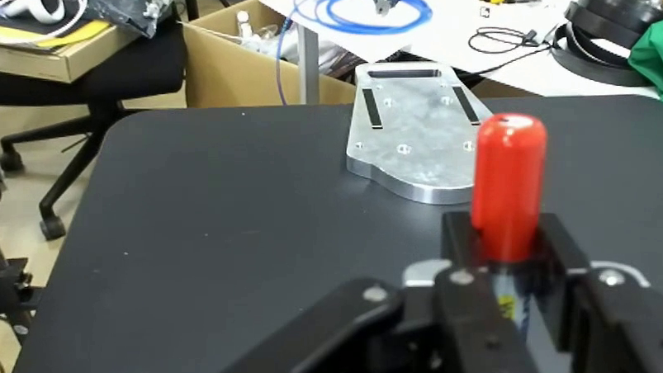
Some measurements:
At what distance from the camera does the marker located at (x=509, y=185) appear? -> Approximately 15.6 centimetres.
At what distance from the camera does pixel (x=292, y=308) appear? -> Approximately 48.4 centimetres.
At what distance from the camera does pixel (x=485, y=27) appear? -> Approximately 101.0 centimetres.
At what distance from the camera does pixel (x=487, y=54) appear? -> Approximately 94.6 centimetres.
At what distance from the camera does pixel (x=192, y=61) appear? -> Approximately 167.9 centimetres.
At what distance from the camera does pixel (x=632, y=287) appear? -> Approximately 11.9 centimetres.
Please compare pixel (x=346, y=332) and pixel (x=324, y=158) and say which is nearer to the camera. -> Pixel (x=346, y=332) sits closer.
